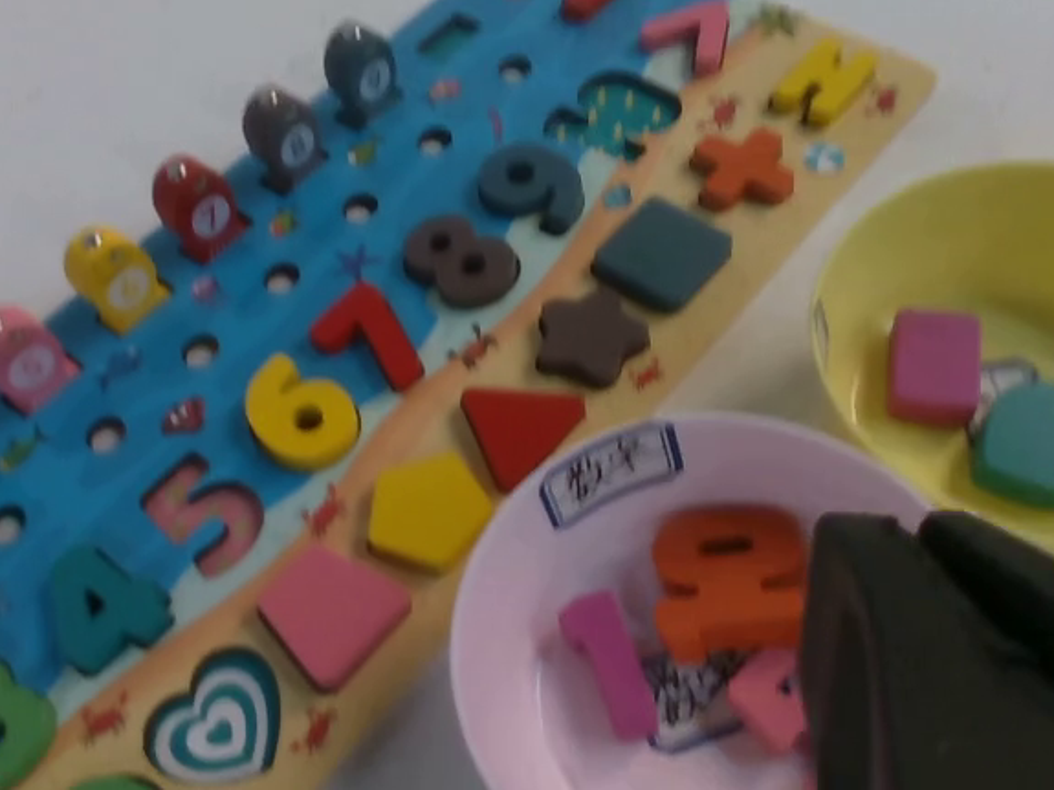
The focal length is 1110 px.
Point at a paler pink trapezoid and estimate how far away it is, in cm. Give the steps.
Location: (330, 611)
Opposite edges: (288, 653), (373, 568)
Apparent span = √((373 − 288)² + (653 − 568)²) = 120 px
Real span ≈ 3.0 cm
Depth = focal length × real span ÷ apparent span = 1110 × 3.0 ÷ 120 = 27.8 cm
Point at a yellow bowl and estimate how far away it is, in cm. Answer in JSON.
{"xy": [866, 277], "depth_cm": 31.2}
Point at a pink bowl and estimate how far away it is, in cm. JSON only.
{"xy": [499, 646], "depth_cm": 26.5}
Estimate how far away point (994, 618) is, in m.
0.096
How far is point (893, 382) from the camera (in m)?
0.308
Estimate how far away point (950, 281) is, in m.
0.324
